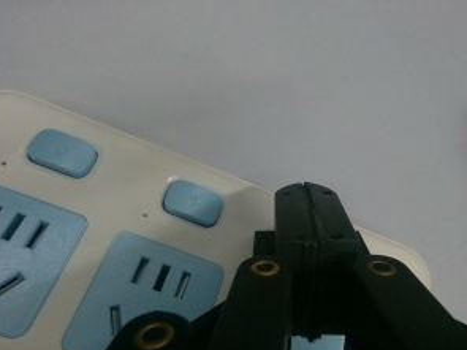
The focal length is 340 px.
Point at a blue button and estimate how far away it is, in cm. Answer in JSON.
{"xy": [192, 201], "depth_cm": 11.1}
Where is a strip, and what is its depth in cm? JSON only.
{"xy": [133, 230], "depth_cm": 10.3}
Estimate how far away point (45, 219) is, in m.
0.096
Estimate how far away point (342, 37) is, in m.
0.215
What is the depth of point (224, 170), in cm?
15.4
